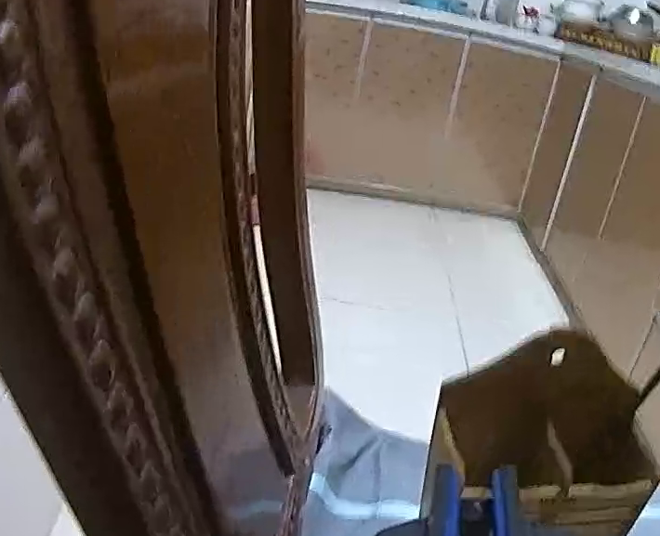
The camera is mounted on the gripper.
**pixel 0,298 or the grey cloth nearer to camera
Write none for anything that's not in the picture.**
Pixel 0,298

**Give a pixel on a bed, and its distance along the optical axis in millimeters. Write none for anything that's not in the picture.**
none

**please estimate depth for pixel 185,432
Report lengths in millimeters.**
~195 mm

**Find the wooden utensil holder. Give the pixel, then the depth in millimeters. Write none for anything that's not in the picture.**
547,435, 337 mm

